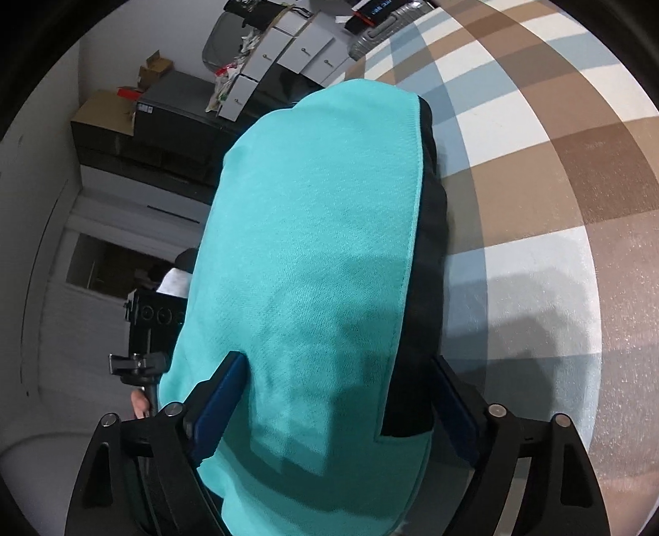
Is it the spot at column 448, row 253 or the garment at column 313, row 268 that's closer to the camera?
A: the spot at column 448, row 253
B: the garment at column 313, row 268
-> B
From the camera, how far is the checkered floor at column 537, row 206?
A: 4 inches
B: 2 inches
-> A
how far is the checkered floor at column 537, row 206 from the garment at column 313, row 268 in real life
Use inches.
-> 5 inches
What depth would a depth sensor at the camera report for the spot at column 478, row 263?
A: 3 inches
B: 2 inches
C: 8 inches
D: 5 inches
-> D
The spot at column 331, row 399 is how far from the camera? Use inches.
-> 4 inches
Farther one, the spot at column 361, row 413 or the spot at column 364, row 119?
A: the spot at column 361, row 413
B: the spot at column 364, row 119
-> B
How far into the scene is the spot at column 179, row 95, counting from the camera?
A: 26 inches
B: 53 inches
-> B
So how far is the spot at column 364, row 119 from the spot at column 361, row 413?
A: 1 inch
B: 2 inches
C: 3 inches
D: 6 inches
-> D
